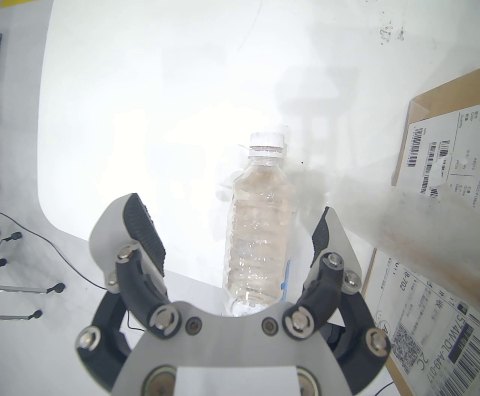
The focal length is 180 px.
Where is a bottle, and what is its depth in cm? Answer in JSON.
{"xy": [262, 209], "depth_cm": 15.2}
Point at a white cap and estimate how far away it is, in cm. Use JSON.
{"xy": [267, 139], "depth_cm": 14.7}
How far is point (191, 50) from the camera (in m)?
0.181
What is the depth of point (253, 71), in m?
0.176
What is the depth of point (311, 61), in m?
0.165
